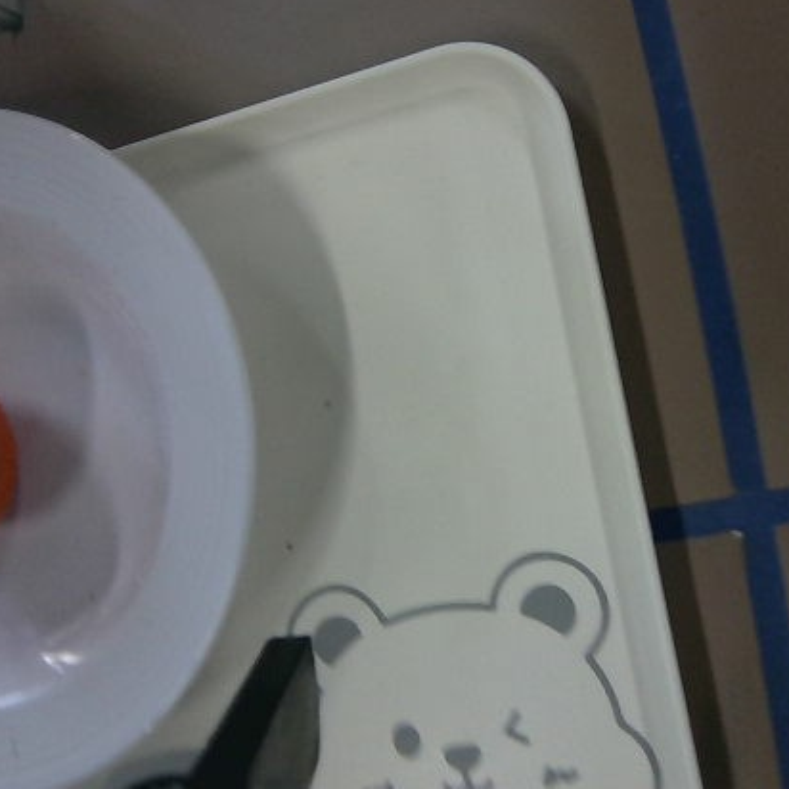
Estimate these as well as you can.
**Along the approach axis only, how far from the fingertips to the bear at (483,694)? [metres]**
0.103 metres

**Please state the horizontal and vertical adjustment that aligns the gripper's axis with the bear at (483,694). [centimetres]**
left 2.2 centimetres, then down 6.5 centimetres

